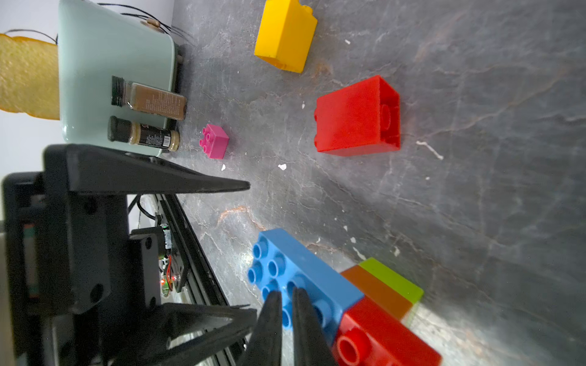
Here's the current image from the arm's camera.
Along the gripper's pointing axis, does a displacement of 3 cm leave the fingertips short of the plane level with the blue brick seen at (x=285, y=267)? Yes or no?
No.

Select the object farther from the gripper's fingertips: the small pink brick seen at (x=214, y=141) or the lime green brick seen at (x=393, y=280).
The small pink brick.

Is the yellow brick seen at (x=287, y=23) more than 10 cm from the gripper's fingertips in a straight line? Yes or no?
Yes.

